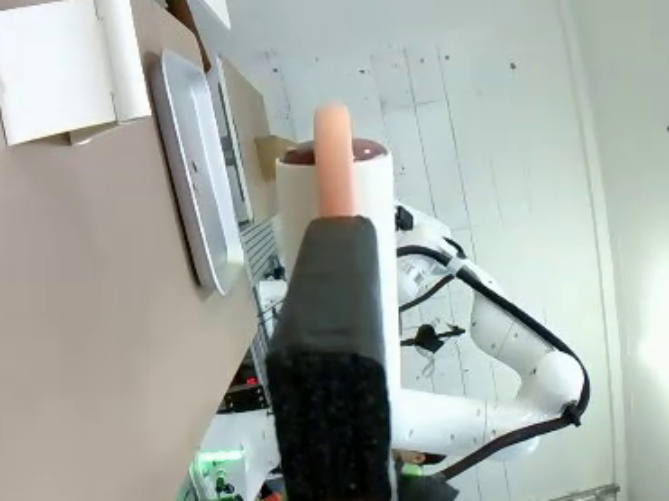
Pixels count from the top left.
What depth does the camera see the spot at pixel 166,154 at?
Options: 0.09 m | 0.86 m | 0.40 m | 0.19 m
0.86 m
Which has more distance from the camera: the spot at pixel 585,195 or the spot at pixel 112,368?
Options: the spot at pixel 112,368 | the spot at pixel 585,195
the spot at pixel 585,195
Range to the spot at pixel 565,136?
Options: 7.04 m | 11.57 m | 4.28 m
4.28 m
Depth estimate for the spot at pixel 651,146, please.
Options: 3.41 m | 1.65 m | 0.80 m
3.41 m
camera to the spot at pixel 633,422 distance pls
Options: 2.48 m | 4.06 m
4.06 m
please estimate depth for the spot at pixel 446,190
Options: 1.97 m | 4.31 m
4.31 m
